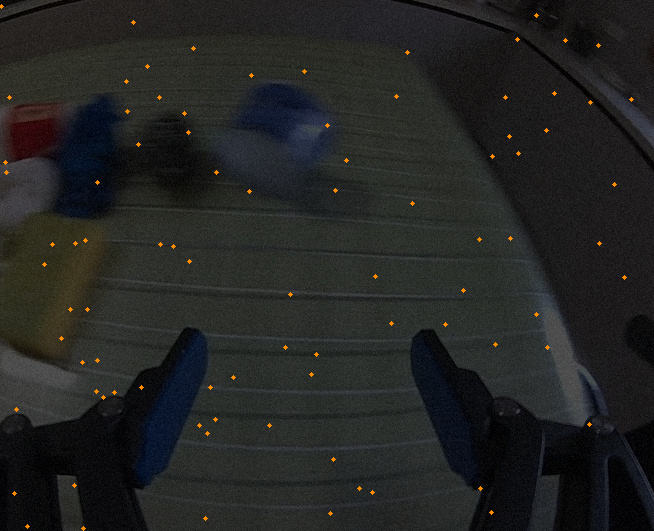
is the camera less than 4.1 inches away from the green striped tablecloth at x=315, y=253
no

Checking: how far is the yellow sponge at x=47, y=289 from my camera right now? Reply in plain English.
6.9 inches or so.

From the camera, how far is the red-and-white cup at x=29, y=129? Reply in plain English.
Looks like 8.7 inches.

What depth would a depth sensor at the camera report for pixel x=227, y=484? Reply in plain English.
Estimated at 6.2 inches.

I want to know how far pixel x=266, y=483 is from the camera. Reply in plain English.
Its depth is about 6.3 inches.

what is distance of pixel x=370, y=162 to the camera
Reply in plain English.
I'd estimate 13.1 inches.

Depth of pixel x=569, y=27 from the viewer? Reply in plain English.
56.8 inches, roughly.

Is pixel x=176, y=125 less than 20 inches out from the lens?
yes

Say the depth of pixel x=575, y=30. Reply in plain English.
Maybe 52.7 inches.

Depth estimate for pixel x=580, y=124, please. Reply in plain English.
Pixel x=580, y=124 sits about 43.9 inches away.

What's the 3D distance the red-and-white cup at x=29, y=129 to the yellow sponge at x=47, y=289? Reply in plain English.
They're about 6.5 inches apart.

